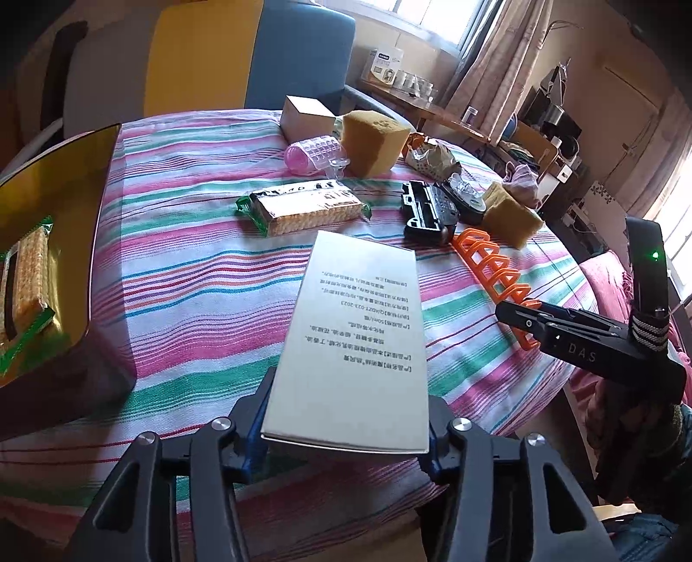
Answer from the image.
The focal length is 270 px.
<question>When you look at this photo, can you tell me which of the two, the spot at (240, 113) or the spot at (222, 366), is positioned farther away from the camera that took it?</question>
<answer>The spot at (240, 113) is more distant.</answer>
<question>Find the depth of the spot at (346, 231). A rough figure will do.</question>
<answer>The depth is 211 mm.</answer>
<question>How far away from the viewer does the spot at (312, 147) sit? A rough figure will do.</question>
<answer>About 239 mm.</answer>
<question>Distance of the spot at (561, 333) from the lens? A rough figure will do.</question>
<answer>Roughly 123 mm from the viewpoint.</answer>
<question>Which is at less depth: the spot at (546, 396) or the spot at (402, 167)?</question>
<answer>That's the spot at (546, 396).</answer>
